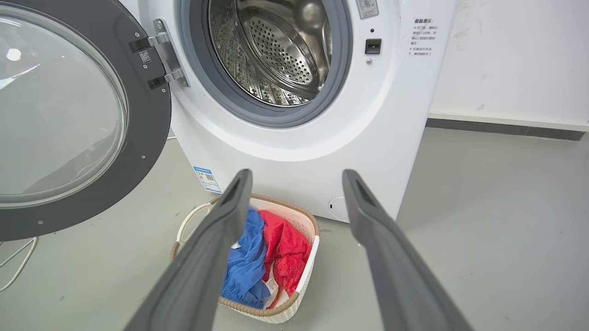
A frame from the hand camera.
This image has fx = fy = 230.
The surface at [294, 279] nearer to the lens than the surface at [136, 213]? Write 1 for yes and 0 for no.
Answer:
1
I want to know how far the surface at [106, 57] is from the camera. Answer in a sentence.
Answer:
I'd estimate 385 millimeters.
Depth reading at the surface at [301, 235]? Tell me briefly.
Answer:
Around 531 millimeters.
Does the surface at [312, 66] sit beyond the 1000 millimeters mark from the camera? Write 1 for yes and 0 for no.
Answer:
0
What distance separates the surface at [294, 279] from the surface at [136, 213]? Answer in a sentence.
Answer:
The distance is about 641 millimeters.
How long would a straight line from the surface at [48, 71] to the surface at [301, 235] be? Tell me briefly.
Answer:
About 545 millimeters, straight-line.
